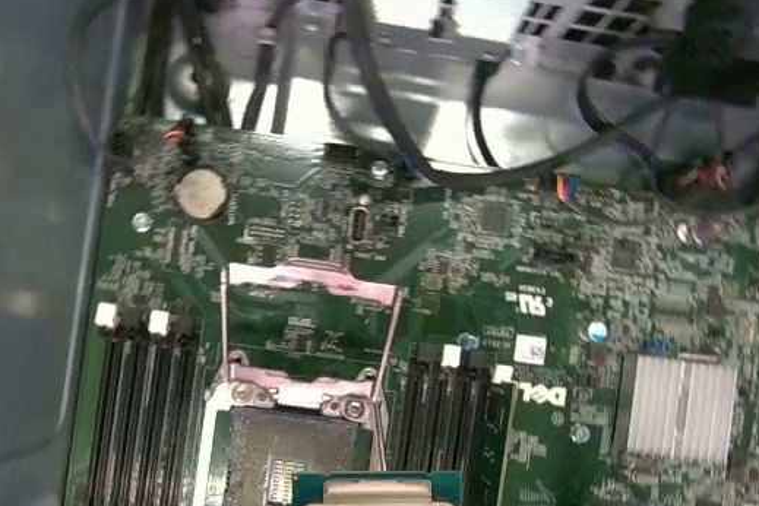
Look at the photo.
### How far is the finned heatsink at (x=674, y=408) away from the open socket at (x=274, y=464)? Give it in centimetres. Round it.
17 centimetres.

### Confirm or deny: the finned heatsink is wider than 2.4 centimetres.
Yep.

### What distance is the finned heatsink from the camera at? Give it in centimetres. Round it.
24 centimetres.

